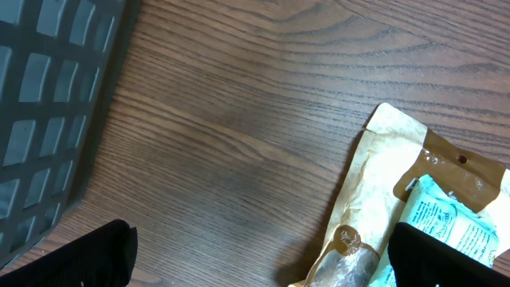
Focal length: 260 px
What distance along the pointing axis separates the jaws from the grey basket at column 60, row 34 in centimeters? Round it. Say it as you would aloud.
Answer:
Eight centimetres
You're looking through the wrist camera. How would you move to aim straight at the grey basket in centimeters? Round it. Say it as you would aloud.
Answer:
Left eleven centimetres, then up six centimetres
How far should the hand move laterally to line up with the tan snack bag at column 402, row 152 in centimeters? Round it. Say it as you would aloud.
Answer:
Right twelve centimetres
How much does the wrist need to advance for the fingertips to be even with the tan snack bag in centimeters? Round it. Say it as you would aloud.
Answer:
Eleven centimetres
